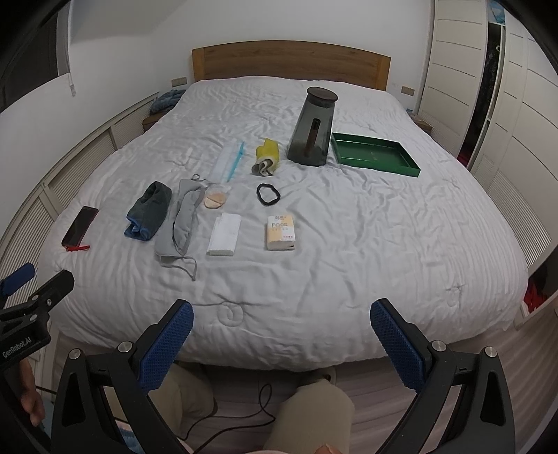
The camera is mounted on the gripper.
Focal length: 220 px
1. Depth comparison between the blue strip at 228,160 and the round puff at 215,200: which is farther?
the blue strip
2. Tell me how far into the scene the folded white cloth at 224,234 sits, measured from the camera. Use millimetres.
467 mm
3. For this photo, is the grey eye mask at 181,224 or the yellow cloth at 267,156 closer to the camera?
the grey eye mask
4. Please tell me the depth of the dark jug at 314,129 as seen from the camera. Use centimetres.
59.1 cm
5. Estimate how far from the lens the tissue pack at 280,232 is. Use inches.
18.2 in
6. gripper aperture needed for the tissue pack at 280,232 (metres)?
0.061 m
